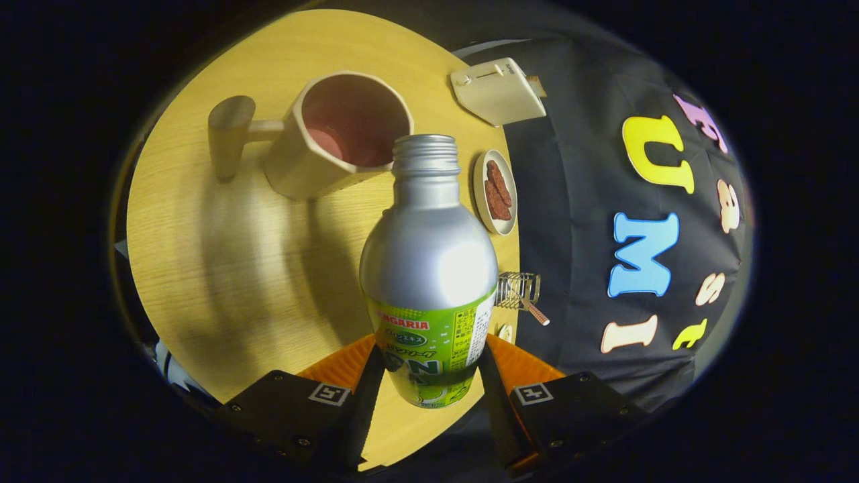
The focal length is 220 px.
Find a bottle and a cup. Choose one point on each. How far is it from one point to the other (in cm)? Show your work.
Bottle: at (430, 267), depth ≈ 7.6 cm
Cup: at (339, 135), depth ≈ 18.5 cm
Difference in the image plane ≈ 17.6 cm
Depth difference = 18.5 − 7.6 = 10.9 cm
Distance = √(difference in the image plane² + depth difference²) = √(17.6² + 10.9²) = 20.7 cm
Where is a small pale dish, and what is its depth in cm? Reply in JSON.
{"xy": [484, 201], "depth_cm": 40.1}
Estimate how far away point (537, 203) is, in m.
0.678
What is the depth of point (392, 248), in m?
0.079
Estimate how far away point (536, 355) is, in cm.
76.8
